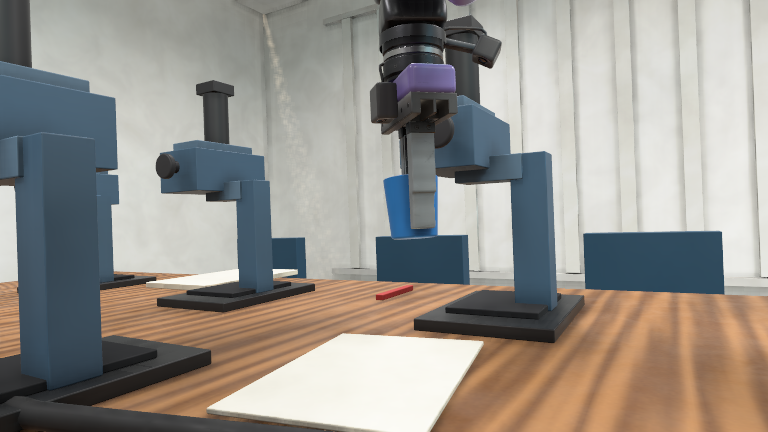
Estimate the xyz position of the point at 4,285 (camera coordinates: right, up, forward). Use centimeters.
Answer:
(-119.7, -21.9, 152.2)

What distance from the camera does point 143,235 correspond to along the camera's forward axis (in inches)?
173.01

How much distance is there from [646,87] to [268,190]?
12.279 feet

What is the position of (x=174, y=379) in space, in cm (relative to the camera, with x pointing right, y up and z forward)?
(-22.9, -17.9, 52.7)

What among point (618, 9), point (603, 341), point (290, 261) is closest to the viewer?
point (603, 341)

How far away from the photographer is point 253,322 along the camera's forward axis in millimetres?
813

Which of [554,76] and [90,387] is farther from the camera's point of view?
[554,76]

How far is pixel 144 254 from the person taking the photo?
4.397m

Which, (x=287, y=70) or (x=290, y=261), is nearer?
(x=290, y=261)

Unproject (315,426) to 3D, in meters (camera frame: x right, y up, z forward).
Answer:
(-0.055, -0.169, 0.387)

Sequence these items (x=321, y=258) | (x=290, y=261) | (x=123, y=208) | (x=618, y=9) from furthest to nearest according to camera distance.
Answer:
(x=321, y=258) > (x=123, y=208) > (x=618, y=9) > (x=290, y=261)

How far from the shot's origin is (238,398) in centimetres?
44.6

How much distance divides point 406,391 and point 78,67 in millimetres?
4532

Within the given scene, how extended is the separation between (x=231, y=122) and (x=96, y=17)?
1.600m

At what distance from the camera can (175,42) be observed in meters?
4.759

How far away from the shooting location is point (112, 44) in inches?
165.55

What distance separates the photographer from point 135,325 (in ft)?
2.706

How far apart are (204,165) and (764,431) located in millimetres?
973

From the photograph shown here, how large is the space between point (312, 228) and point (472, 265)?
1.952 metres

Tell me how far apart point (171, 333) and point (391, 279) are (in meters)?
1.070

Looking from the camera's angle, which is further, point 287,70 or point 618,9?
point 287,70

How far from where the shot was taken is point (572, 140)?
4.048 meters

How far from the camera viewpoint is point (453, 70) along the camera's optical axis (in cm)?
45.6
